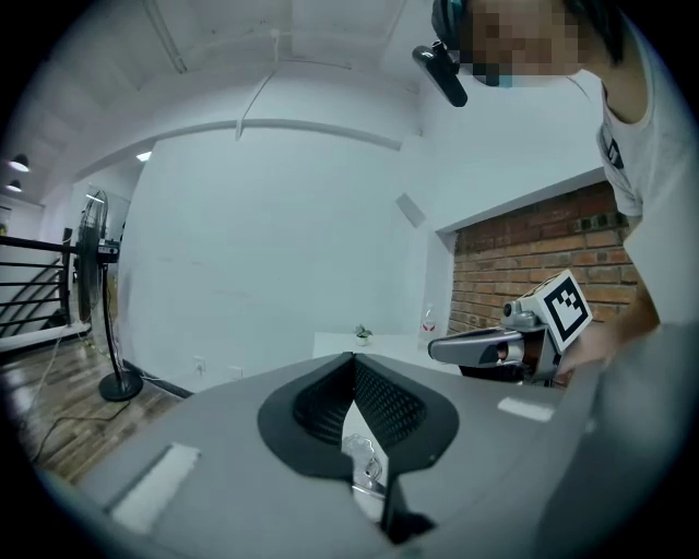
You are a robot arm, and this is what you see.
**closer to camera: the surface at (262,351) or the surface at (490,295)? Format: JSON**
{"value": "surface at (490,295)"}

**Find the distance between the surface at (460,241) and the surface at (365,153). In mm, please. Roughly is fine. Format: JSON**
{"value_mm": 892}

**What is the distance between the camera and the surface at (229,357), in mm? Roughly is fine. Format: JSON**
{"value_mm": 826}

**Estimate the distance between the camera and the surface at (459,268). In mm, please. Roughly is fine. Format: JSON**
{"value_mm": 893}

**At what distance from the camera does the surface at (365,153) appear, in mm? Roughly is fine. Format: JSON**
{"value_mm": 1022}

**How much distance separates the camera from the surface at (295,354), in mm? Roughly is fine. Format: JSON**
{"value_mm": 911}

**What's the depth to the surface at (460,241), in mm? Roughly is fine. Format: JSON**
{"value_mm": 898}

